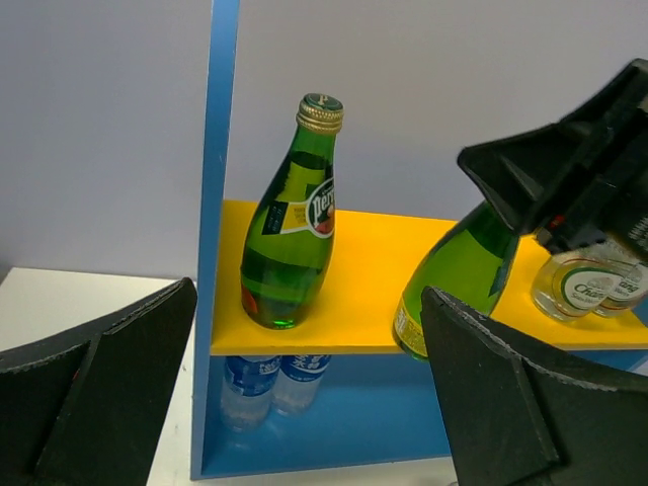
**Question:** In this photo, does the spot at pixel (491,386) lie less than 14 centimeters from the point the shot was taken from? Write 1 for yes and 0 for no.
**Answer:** 1

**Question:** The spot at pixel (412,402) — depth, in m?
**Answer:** 0.616 meters

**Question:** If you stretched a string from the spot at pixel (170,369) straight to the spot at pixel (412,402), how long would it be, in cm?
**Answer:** 56.3 centimeters

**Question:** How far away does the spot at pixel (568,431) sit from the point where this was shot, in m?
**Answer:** 0.060 meters

